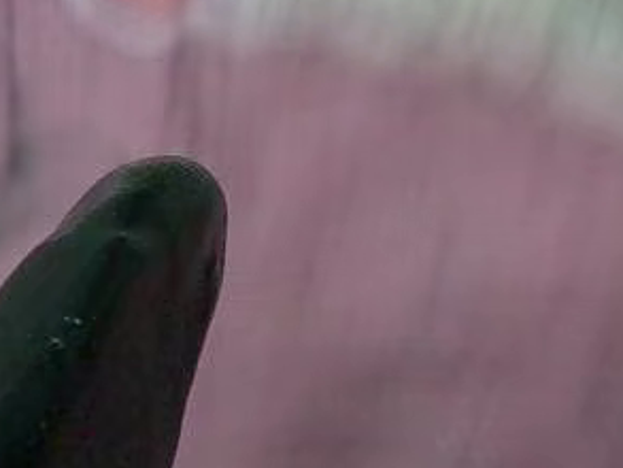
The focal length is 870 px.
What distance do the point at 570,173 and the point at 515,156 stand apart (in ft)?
0.054

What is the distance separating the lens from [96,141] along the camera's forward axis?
229 millimetres

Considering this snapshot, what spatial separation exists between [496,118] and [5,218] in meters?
0.132

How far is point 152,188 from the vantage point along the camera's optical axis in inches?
3.51

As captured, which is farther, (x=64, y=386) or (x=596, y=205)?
(x=596, y=205)

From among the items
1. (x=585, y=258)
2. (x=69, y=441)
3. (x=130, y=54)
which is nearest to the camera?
(x=69, y=441)

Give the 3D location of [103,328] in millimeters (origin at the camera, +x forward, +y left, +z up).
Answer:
(70, 16, -7)

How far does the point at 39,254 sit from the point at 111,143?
15.2 cm

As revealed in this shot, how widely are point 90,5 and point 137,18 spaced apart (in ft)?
0.054

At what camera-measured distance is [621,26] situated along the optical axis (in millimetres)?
263

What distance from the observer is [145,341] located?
0.258ft

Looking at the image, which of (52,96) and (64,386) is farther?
(52,96)

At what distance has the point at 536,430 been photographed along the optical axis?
0.182 metres

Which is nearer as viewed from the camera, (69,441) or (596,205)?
(69,441)

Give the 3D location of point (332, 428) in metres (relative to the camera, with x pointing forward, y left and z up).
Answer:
(0.192, -0.005, -0.042)

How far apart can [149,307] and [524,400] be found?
12.6 centimetres

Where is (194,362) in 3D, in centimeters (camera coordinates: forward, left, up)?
(10.1, 1.3, -1.4)

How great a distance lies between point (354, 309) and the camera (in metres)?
0.210

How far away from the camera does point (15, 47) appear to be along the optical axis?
0.846 ft

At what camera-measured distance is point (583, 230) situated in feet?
0.702

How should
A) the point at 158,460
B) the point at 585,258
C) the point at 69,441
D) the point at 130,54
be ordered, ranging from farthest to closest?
the point at 130,54 > the point at 585,258 > the point at 158,460 > the point at 69,441

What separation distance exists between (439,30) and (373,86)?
34mm

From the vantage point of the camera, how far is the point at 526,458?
0.179m
